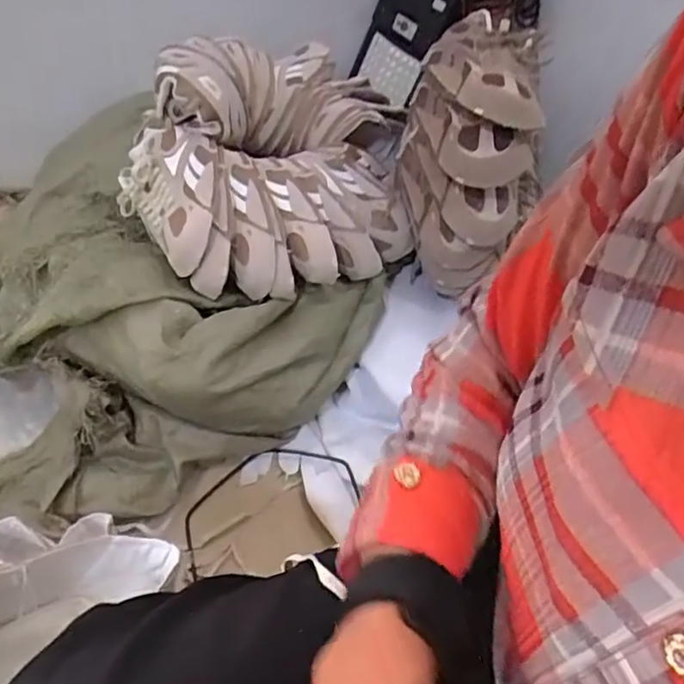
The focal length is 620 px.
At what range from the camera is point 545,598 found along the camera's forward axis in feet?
0.787

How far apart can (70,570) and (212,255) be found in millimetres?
455

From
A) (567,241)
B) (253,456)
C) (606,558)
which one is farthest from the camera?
(253,456)

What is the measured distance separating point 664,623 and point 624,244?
0.122m

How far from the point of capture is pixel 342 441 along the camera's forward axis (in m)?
0.930

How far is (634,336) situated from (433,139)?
66.6 centimetres

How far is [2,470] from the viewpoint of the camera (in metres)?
0.808

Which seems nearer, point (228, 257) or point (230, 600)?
point (230, 600)

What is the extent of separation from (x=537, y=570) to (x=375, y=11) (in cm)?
135.0

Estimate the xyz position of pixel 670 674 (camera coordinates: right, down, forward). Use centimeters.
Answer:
(10.2, 10.4, 20.1)

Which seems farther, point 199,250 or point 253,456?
point 253,456

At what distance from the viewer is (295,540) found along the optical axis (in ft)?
2.817

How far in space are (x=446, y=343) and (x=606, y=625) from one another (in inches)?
7.11

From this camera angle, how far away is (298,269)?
0.848 meters

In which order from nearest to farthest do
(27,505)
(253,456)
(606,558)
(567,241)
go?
(606,558) → (567,241) → (27,505) → (253,456)

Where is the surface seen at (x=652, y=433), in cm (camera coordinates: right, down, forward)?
(9.9, 2.9, 20.7)

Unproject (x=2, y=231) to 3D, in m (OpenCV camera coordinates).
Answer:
(-0.581, -0.190, 1.034)

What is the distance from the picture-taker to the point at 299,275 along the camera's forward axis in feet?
2.796

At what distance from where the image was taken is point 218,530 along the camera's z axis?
84.0 cm

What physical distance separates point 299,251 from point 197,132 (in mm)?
249

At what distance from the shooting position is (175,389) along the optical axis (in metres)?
0.743

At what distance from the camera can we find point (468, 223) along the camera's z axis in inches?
33.57
